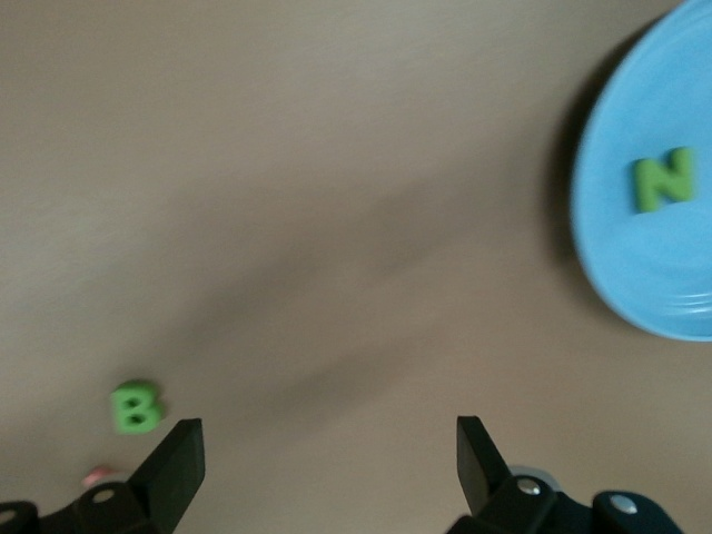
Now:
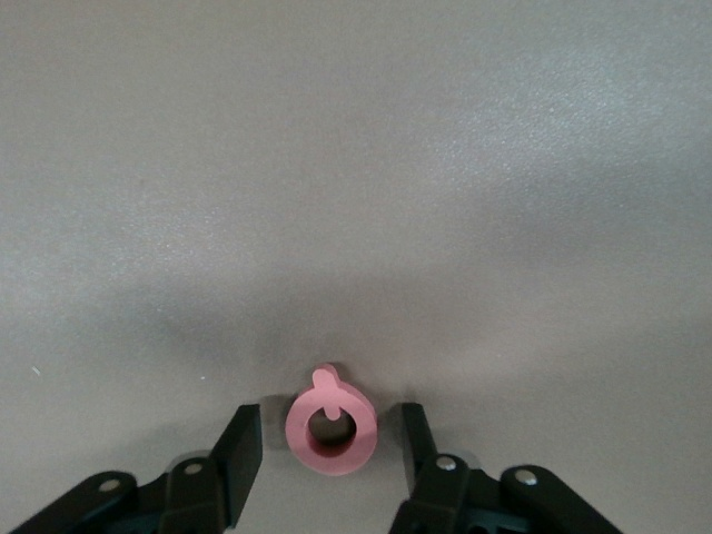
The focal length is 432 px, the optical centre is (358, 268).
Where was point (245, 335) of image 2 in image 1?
[44, 468]
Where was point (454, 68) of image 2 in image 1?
[82, 313]
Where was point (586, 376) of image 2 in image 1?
[225, 431]
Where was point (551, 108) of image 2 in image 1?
[142, 318]
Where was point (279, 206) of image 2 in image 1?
[26, 405]
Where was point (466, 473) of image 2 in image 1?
on the gripper
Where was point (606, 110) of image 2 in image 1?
[171, 311]
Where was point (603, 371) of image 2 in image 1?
[231, 426]
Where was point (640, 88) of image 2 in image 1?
[182, 296]
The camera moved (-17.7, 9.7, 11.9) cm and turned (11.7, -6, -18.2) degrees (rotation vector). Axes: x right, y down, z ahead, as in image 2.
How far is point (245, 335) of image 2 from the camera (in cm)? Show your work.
In image 1: (44, 468)
Lens distortion: small
With the camera's turn undone = (44, 468) rotated by (-11.7, 6, 18.2) degrees = (23, 456)
Shift in x = 23 - 245 = -222 px
Pixels from centre = 23 - 358 = -335 px
Depth = (focal length · move right - pixels from centre · move ahead) / shift = (432 · (-17.7) - (-335) · 11.9) / (-222) = (-7646.4 - (-3986.5)) / (-222) = -3659.9 / (-222) = 16.5 cm
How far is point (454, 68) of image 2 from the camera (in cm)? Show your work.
In image 1: (82, 313)
Lens distortion: small
With the camera's turn undone = (82, 313) rotated by (-11.7, 6, 18.2) degrees = (123, 318)
Shift in x = 123 - 454 = -331 px
Pixels from centre = 123 - 358 = -235 px
Depth = (focal length · move right - pixels from centre · move ahead) / shift = (432 · (-17.7) - (-235) · 11.9) / (-331) = (-7646.4 - (-2796.5)) / (-331) = -4849.9 / (-331) = 14.7 cm
